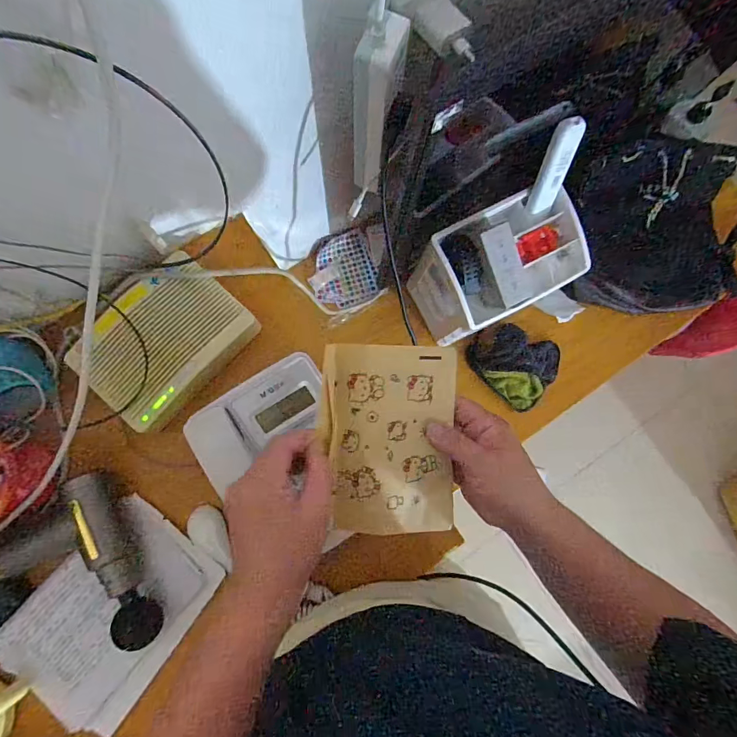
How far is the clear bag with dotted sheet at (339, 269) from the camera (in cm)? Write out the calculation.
Opposite edges: (329, 237), (355, 307)
True size ≈ 13.8 cm
Apparent size = √((355 − 329)² + (307 − 237)²) = 75 px
Focal length ≈ 420 px
Distance = focal length × true size / apparent size = 420 × 13.8 / 75 = 77.3 cm
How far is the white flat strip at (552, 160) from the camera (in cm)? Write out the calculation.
Opposite edges: (575, 116), (533, 216)
True size ≈ 13.6 cm
Apparent size = √((575 − 533)² + (216 − 116)²) = 108 px
Distance = focal length × true size / apparent size = 420 × 13.6 / 108 = 52.9 cm
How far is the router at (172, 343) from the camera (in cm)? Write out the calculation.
Opposite edges: (220, 283), (103, 401)
True size ≈ 18.7 cm
Apparent size = √((220 − 103)² + (401 − 283)²) = 166 px
Distance = focal length × true size / apparent size = 420 × 18.7 / 166 = 47.3 cm
